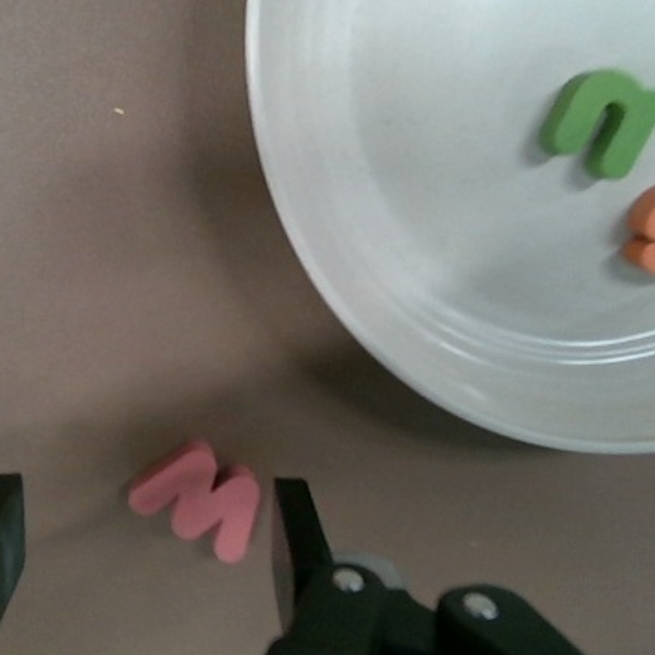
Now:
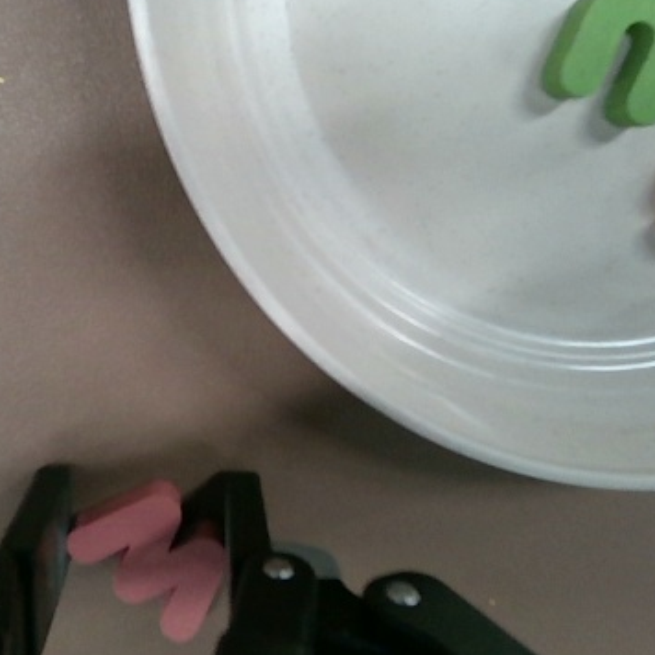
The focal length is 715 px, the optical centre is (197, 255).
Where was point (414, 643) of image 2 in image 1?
on the gripper
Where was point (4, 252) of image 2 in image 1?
[112, 248]
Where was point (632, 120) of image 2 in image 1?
[604, 174]
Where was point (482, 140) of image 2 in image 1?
[491, 182]
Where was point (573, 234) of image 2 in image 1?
[554, 258]
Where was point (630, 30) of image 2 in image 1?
[607, 107]
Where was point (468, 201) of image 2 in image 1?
[477, 228]
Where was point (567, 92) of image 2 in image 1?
[558, 150]
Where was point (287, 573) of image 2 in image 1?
on the gripper
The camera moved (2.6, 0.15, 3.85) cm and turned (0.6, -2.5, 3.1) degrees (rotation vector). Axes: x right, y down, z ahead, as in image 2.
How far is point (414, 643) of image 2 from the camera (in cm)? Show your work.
Same point in image 1: it moves with the camera, so can't triangulate
Depth ≈ 9.7 cm
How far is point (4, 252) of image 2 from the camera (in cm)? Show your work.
Same point in image 1: (112, 248)
Lens distortion: small
Corrected for the turn = (112, 248) rotated by (-0.6, 2.5, -3.1) degrees = (143, 259)
Parallax in x = 143 - 4 = 139 px
Pixels from centre = 143 - 197 = -54 px
Depth = (focal length * move right - pixels from centre * move ahead) / parallax = (715 * 2.6 - (-54) * 3.85) / 139 = (1859 - (-207.9)) / 139 = 2066.9 / 139 = 14.9 cm
